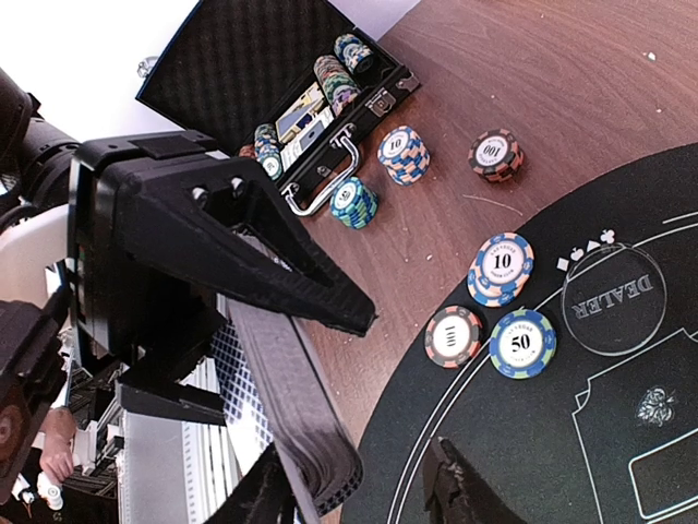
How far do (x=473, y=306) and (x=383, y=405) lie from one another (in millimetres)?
95

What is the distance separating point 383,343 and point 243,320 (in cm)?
19.5

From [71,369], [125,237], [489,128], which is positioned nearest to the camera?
[125,237]

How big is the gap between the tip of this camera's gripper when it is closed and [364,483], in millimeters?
176

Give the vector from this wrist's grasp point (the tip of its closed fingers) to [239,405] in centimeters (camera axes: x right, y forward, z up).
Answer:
(-4.0, 2.2, 0.6)

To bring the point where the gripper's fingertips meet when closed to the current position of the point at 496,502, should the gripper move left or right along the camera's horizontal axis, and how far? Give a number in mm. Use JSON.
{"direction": "right", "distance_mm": 26}

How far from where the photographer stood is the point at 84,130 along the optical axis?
1.639 ft

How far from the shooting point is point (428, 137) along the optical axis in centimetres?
32.5

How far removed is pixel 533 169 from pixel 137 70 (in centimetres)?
57.2

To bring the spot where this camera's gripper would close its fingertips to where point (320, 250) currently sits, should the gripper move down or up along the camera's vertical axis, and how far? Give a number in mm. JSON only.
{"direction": "up", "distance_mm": 58}

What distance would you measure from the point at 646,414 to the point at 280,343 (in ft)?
0.577

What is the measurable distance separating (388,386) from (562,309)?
0.131 metres

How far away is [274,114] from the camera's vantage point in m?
0.541

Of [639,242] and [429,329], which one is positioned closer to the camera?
[639,242]

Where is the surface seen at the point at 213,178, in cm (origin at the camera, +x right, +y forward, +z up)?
(-4.4, 10.9, 2.5)

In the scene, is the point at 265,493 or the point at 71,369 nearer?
the point at 265,493

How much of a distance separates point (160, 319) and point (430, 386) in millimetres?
169

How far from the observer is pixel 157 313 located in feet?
0.441

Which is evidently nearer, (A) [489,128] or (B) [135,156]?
(B) [135,156]

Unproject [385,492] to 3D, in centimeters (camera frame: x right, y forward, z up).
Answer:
(2.1, 21.8, -15.9)

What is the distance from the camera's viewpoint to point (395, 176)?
1.044 ft

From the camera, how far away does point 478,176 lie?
268 millimetres

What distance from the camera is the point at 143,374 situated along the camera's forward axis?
0.123m

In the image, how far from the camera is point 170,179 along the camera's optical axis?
0.093 meters

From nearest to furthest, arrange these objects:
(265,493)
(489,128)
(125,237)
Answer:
1. (265,493)
2. (125,237)
3. (489,128)

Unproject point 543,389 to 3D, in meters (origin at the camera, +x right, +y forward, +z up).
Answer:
(0.104, 0.177, -0.071)

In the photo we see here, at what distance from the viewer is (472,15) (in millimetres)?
344
